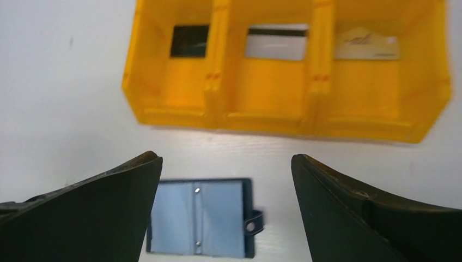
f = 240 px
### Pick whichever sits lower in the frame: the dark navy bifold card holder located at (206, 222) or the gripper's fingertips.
the dark navy bifold card holder located at (206, 222)

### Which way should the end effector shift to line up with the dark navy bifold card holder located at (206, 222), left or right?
left

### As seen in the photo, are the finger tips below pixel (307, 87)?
yes

